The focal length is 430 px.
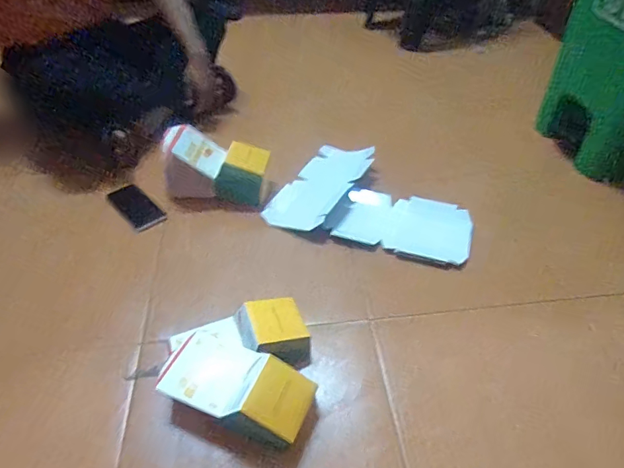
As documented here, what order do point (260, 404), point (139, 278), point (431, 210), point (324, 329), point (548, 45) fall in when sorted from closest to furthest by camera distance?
point (260, 404), point (324, 329), point (139, 278), point (431, 210), point (548, 45)

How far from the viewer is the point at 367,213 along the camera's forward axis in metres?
0.961

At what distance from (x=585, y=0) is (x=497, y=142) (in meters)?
0.518

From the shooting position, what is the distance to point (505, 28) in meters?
1.579

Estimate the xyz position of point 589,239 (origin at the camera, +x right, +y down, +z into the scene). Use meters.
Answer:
(0.743, 0.016, 1.123)

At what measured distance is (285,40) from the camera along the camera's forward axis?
1.588 meters

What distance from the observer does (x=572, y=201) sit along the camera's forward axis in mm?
1186

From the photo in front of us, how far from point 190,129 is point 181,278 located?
1.165ft

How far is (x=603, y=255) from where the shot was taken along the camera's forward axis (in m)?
1.088

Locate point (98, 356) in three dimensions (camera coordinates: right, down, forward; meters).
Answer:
(-0.358, 0.208, 0.730)

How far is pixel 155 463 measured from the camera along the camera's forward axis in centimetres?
59.5

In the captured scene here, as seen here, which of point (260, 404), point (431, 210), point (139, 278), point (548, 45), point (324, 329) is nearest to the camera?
point (260, 404)

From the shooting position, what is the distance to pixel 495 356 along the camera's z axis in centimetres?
73.2

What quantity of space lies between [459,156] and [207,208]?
3.122ft

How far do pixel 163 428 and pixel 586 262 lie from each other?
1089 millimetres

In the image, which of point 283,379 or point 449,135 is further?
point 449,135

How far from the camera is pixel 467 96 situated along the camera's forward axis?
1548 mm

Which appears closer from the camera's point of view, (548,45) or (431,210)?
(431,210)

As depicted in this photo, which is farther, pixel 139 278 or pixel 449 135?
pixel 449 135

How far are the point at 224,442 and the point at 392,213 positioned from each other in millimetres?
580

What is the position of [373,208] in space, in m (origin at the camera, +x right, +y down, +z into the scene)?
(0.139, -0.058, 0.973)

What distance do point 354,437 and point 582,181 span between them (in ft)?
3.247

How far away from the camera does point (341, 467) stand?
1.942 feet
